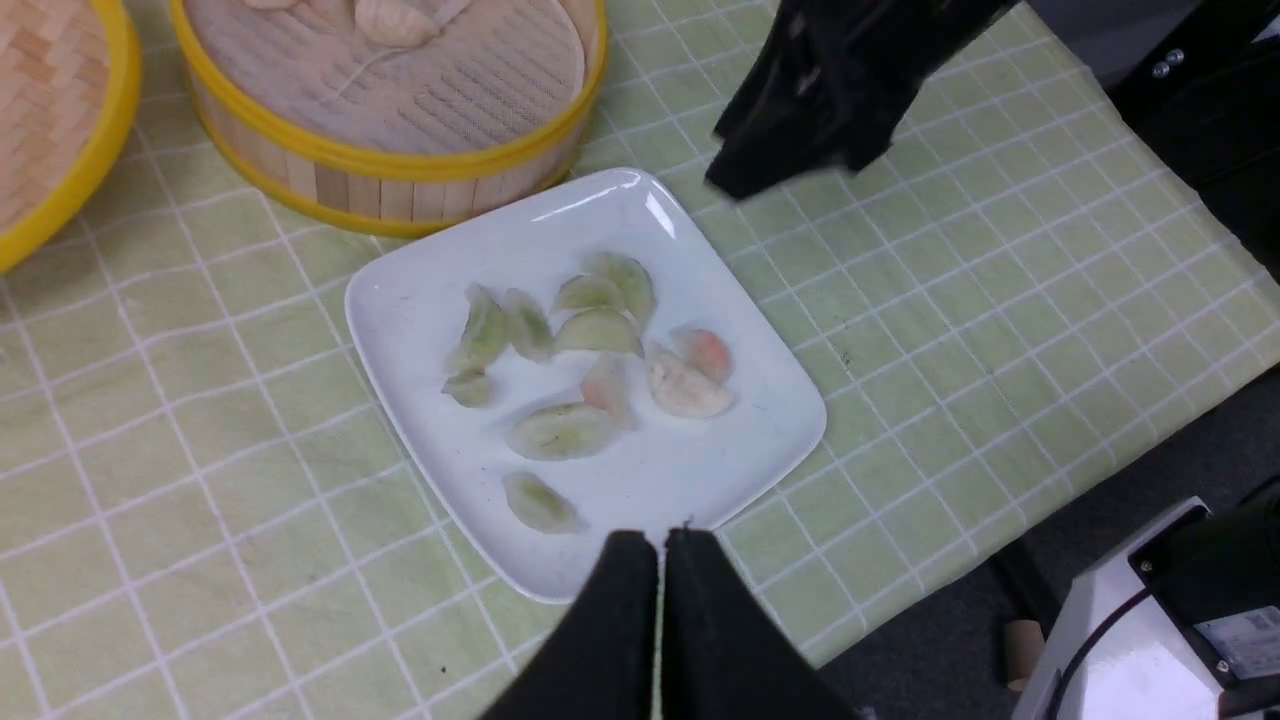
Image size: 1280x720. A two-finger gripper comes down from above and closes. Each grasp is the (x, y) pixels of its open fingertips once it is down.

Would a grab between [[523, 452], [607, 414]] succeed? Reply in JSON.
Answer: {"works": false, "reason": "slips"}

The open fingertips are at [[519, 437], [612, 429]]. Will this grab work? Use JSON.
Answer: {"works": false, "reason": "finger_hits_object"}

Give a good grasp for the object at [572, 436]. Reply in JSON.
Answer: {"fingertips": [[552, 392], [571, 474]]}

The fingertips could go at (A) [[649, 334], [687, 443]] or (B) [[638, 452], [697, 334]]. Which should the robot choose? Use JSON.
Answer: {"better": "A", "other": "slips"}

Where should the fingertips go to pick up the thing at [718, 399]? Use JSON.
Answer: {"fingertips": [[645, 338], [735, 424]]}

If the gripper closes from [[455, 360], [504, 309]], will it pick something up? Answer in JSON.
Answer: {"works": false, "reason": "finger_hits_object"}

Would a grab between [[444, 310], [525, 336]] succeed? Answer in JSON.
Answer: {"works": true}

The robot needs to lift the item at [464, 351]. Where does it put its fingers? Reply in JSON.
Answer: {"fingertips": [[446, 320], [514, 349]]}

